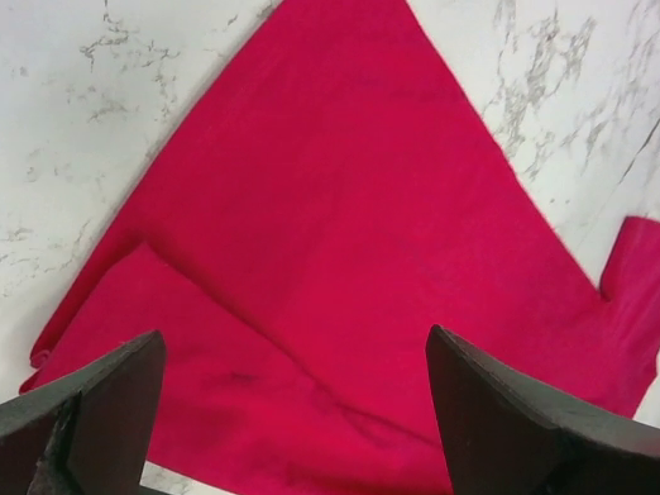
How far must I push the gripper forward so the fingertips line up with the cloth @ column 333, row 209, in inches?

6.3

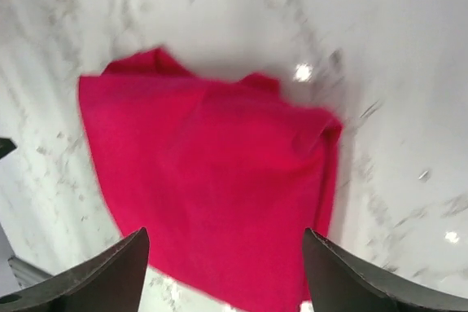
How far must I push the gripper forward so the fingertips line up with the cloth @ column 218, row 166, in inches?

3.6

